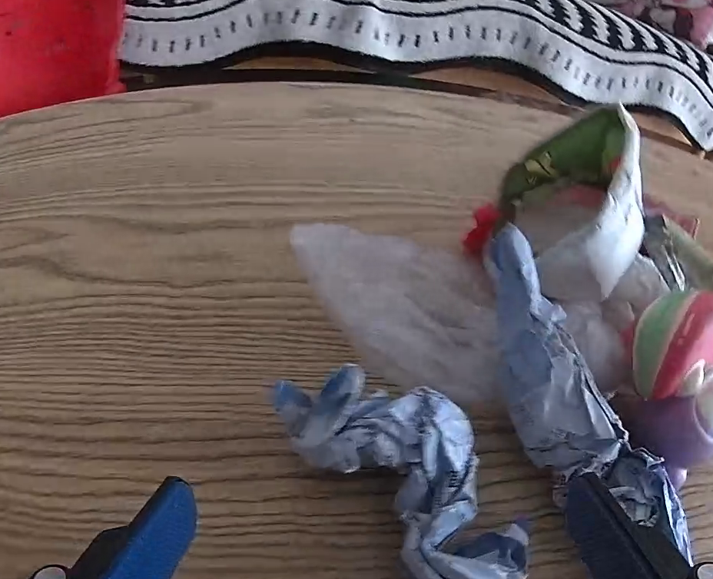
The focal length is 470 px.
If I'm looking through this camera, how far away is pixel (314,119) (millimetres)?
~309 mm
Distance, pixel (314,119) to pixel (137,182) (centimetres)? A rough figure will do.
~13 cm
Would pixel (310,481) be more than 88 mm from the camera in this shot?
yes
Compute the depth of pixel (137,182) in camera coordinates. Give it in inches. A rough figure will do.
~10 in
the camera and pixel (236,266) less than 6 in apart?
no
